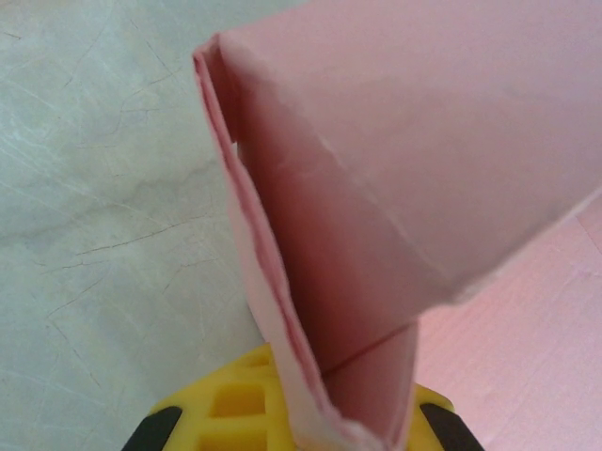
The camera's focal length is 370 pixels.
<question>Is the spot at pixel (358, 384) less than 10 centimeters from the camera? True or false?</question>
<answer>true</answer>
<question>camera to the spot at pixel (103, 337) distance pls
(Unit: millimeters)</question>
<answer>116 millimeters</answer>
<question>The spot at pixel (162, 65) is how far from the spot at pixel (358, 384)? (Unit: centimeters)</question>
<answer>13.2 centimeters</answer>
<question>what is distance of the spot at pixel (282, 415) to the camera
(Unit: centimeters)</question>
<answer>6.0 centimeters</answer>
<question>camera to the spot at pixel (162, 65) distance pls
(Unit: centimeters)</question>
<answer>14.0 centimeters</answer>
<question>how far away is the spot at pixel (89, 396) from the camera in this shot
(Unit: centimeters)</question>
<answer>11.2 centimeters</answer>
